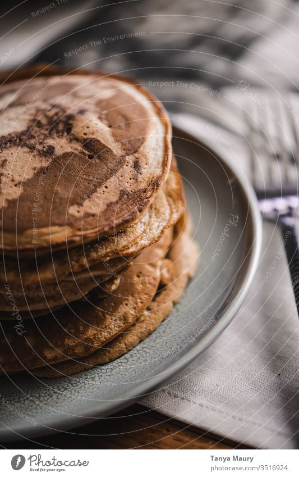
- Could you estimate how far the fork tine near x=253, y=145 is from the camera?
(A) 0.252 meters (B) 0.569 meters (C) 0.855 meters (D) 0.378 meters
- (D)
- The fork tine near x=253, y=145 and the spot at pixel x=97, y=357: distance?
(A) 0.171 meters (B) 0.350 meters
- (A)
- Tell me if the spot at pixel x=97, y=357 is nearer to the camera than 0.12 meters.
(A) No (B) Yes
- (A)
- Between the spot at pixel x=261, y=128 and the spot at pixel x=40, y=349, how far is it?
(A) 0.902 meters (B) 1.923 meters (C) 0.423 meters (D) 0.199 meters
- (D)
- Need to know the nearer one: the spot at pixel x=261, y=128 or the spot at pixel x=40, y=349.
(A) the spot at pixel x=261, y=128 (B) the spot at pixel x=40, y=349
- (B)
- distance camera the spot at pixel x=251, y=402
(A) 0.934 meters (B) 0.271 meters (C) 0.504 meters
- (B)
